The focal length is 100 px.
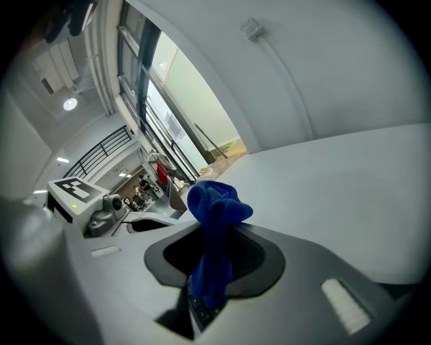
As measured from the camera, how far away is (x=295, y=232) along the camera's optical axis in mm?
119

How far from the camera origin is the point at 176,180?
2.89 metres

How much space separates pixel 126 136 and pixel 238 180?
522.3 centimetres

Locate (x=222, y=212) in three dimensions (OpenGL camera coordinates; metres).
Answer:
(0.005, -0.040, -0.091)

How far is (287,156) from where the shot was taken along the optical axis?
308 mm

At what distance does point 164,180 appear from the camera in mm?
2579

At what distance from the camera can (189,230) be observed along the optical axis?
0.257ft

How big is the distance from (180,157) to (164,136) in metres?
0.58

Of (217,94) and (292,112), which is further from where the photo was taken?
(217,94)

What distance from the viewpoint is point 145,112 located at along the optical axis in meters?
2.06

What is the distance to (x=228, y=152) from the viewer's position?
1.31 metres

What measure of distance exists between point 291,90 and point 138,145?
497.1 cm

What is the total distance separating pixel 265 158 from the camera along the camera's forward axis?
393 mm

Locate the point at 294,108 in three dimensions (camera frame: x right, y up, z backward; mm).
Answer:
(326, 258, -335)

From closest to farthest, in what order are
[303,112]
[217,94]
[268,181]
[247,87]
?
[268,181] → [303,112] → [247,87] → [217,94]

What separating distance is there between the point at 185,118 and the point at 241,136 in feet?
3.62

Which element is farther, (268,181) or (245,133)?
(245,133)
